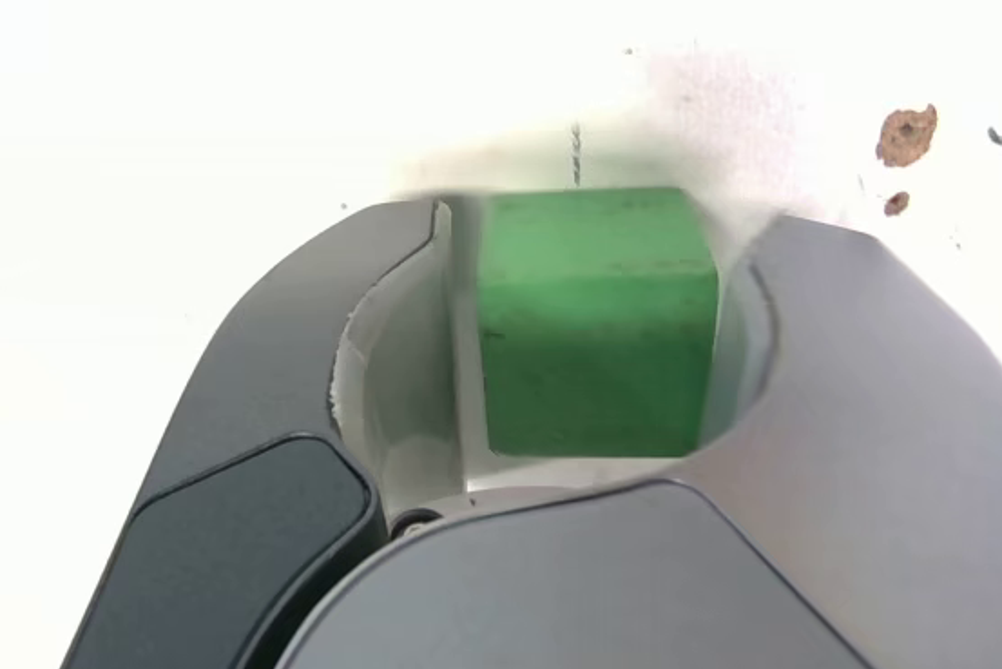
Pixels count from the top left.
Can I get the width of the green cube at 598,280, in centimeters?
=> roughly 3.8 cm
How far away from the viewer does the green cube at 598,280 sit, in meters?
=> roughly 0.115 m
